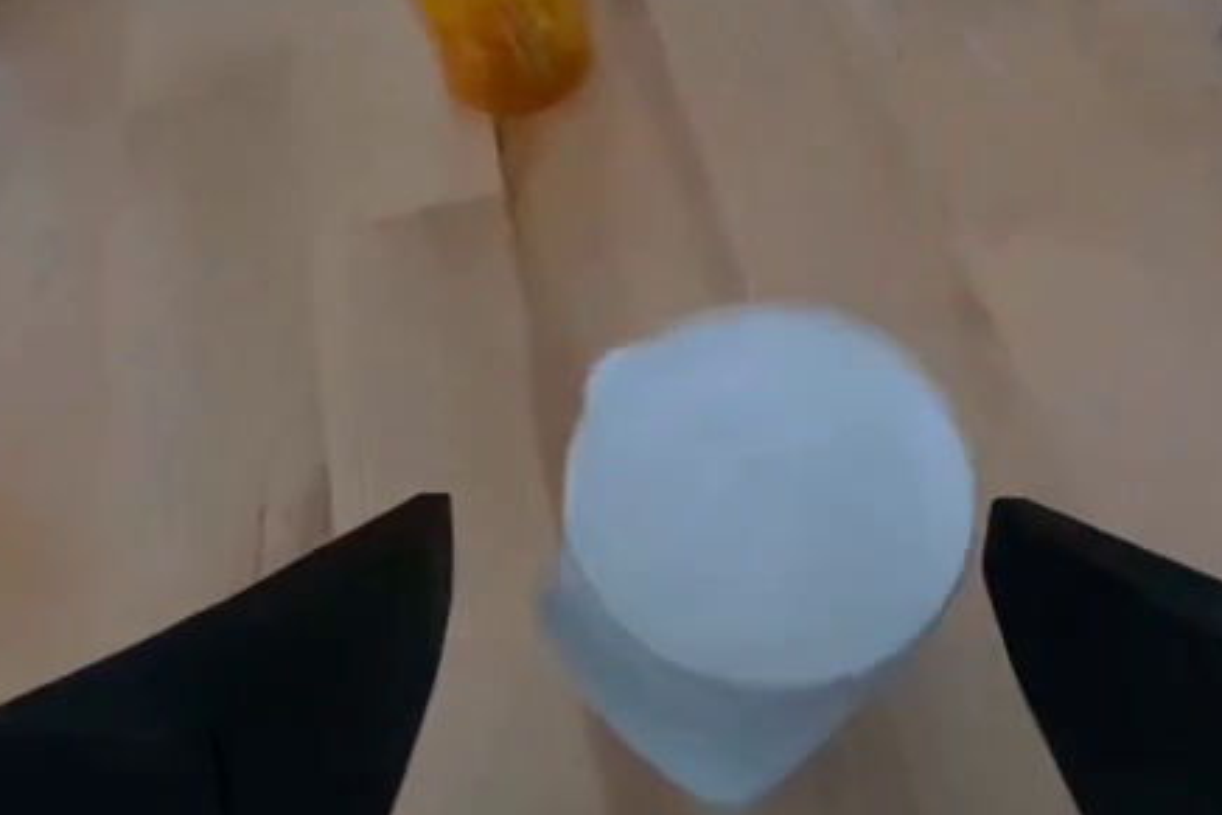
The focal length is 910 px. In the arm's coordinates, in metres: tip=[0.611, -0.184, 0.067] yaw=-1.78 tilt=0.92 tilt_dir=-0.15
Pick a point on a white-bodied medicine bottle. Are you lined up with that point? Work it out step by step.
White-bodied medicine bottle: pixel (763, 511)
Going straight down, the gripper lands at: (740, 546)
Error right in the picture ≈ 0.003 m
Error up in the picture ≈ -0.009 m, ignoring height (the point only appears above the landing spot because of the viewpoint)
Picture right, in the arm's axes = (cos(yaw), sin(yaw)) = (cos(-1.78), sin(-1.78)) = (-0.208, -0.978)
Picture up, in the arm's axes = (-sin(yaw), cos(yaw)) = (0.978, -0.208)
Move = error right * picture right + error up * picture up = 0.003 * (-0.208, -0.978) + (-0.009) * (0.978, -0.208) = (-0.009, -0.001) m
Target = tip + move = (0.611, -0.184) + (-0.009, -0.001) = (0.602, -0.185) m
Distance to move = sqrt((-0.009)^2 + (-0.001)^2) = 0.009 m
Lined up (within 0.02 m)? 0.009 < 0.02, so yes
